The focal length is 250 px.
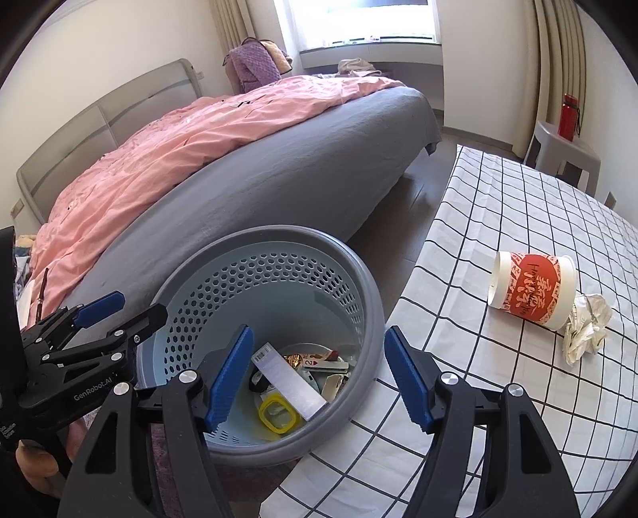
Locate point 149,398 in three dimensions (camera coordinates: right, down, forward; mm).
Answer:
(-63, 48, 64)

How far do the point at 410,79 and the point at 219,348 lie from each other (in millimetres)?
2425

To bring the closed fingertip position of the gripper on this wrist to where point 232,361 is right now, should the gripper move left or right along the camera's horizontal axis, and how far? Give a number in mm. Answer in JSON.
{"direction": "left", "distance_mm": 36}

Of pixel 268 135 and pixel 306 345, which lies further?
pixel 268 135

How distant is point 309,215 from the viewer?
481 mm

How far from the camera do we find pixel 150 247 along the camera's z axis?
312 mm

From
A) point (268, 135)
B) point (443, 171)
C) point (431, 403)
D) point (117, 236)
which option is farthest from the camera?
point (443, 171)

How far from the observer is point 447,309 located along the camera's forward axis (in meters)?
0.203

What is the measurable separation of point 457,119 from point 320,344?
190.2 cm

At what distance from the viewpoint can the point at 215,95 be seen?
5.780ft

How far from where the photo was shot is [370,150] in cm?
58.3

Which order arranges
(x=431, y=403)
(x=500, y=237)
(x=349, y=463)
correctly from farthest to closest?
(x=500, y=237) > (x=349, y=463) > (x=431, y=403)

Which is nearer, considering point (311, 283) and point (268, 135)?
point (311, 283)

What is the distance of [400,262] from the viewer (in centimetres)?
86.7

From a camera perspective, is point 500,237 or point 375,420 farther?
point 500,237

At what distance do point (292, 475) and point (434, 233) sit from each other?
0.272 meters

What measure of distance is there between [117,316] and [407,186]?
1.258m

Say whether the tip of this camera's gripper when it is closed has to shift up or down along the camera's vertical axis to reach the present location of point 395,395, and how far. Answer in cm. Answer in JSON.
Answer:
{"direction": "down", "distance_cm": 6.2}

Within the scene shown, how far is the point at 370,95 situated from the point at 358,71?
1425mm

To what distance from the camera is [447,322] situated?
0.196 m

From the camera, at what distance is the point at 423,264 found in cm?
23.3

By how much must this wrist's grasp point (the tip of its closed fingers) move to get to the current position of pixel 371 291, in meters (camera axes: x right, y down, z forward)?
(0.044, -0.016, 0.079)

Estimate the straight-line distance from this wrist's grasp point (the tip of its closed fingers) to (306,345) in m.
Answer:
0.344

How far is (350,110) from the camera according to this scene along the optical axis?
57.8cm

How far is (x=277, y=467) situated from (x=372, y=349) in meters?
0.123

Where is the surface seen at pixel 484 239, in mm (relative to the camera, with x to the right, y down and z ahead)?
(201, -34, 248)

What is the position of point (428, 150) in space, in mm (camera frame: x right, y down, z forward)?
(532, -571, 1019)
